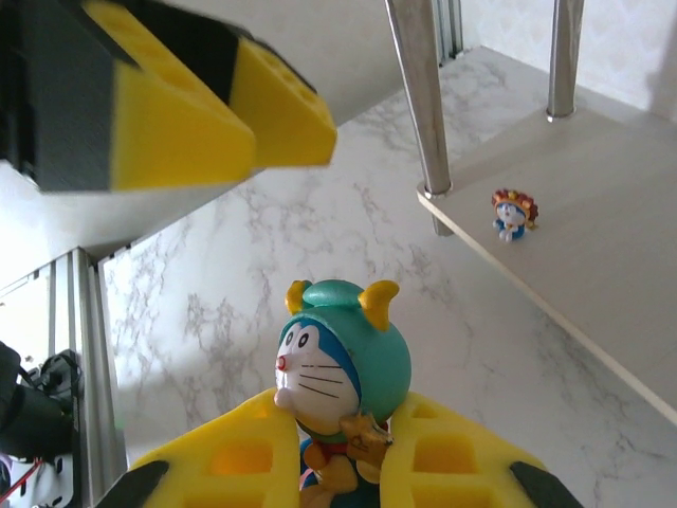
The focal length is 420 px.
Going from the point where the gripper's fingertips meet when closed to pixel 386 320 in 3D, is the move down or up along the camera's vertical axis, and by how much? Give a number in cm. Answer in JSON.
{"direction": "up", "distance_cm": 2.4}

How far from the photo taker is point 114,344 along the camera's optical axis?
1.701ft

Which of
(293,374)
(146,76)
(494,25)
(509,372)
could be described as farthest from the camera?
(494,25)

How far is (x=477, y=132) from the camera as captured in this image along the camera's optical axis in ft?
1.846

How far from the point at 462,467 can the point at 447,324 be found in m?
0.355

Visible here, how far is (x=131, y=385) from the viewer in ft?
1.544

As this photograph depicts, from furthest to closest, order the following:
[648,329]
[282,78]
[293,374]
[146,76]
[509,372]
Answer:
[509,372]
[648,329]
[282,78]
[146,76]
[293,374]

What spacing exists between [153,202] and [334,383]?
2.276 ft

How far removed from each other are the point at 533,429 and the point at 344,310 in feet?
1.033

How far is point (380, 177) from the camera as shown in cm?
56.5

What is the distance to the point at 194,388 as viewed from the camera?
444 millimetres

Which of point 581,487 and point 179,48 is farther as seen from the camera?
point 581,487

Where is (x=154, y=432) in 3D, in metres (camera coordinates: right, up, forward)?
(-0.189, -0.180, 0.425)

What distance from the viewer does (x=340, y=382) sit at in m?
0.076

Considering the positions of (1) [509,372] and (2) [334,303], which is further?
(1) [509,372]

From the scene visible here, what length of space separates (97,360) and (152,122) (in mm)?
505

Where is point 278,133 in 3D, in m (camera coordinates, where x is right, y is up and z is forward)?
(-0.026, 0.053, 0.178)

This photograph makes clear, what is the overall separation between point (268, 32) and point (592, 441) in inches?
24.87

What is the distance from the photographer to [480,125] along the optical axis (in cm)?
57.0

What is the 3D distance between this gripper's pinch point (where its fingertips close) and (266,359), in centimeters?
36.3

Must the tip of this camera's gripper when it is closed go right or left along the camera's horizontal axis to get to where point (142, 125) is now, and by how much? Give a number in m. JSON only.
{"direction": "left", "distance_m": 0.052}

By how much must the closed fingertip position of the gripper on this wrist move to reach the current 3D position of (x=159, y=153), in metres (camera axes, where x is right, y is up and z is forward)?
(-0.050, 0.064, 0.021)

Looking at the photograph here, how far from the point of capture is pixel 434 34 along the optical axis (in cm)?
31.7

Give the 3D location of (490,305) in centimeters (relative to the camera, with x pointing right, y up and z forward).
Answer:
(14.8, -4.7, 40.4)

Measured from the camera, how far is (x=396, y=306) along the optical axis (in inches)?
17.08

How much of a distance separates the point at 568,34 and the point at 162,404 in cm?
54.3

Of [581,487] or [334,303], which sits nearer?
[334,303]
